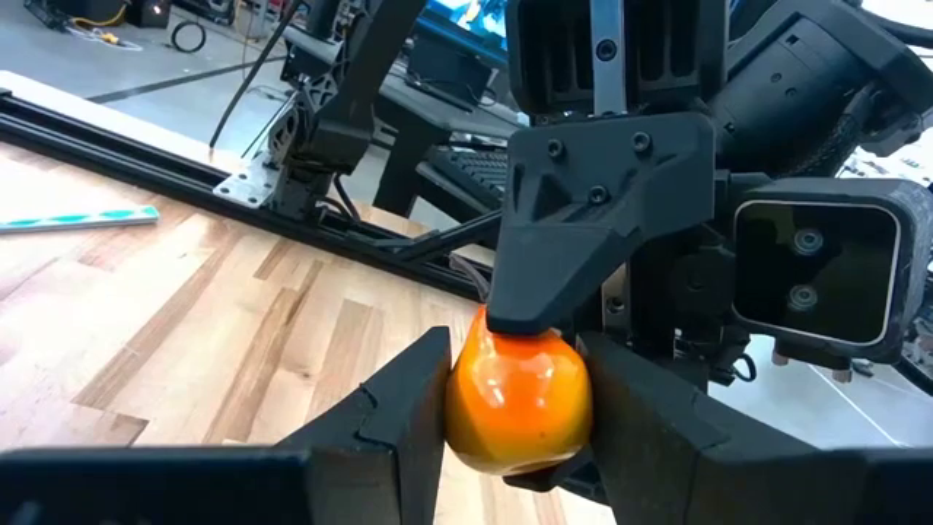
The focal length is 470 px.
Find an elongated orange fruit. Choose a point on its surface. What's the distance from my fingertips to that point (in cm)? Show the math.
Where the fingertips would meet: at (514, 349), depth ≈ 11.0 cm
Elongated orange fruit: at (519, 398), depth ≈ 8.3 cm
Forward = object depth - fingertip depth = 8.3 - 11.0 = -2.7 cm
Right of the fingertips ≈ -0.1 cm
Down from the fingertips ≈ 0.4 cm
Distance = √(forward² + right² + down²) = √((-2.7)² + (-0.1)² + 0.4²) = 2.7 cm
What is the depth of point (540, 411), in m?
0.082
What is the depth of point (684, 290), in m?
0.158
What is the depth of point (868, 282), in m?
0.133
